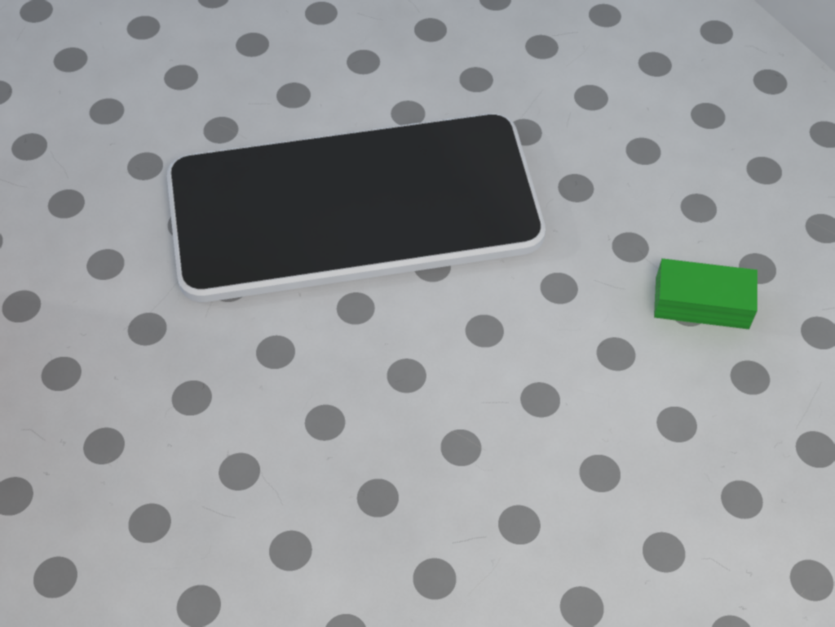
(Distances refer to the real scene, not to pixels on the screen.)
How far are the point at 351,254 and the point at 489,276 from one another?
0.059 meters

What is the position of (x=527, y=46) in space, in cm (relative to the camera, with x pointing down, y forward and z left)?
(-12.8, 60.6, -5.2)

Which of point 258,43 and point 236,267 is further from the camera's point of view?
point 258,43

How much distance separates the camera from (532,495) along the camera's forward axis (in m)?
0.481

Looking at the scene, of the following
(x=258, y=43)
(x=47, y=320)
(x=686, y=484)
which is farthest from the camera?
(x=258, y=43)

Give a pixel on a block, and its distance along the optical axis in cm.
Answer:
(706, 294), 51.4 cm

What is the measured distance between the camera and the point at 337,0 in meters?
0.621

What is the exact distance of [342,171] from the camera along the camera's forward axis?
0.553 m

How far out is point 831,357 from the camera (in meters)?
0.515

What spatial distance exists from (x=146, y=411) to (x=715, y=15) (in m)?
0.334

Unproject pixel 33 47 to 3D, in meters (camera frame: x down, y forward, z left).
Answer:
(-0.126, 0.602, 0.183)

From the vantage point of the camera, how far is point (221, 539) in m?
0.470

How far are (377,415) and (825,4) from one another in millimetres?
286

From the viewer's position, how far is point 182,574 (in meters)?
0.463

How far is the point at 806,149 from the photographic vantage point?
57.4cm

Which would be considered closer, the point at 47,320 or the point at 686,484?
the point at 686,484

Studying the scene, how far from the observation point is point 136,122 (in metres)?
0.578

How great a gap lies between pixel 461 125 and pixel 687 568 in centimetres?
22.0
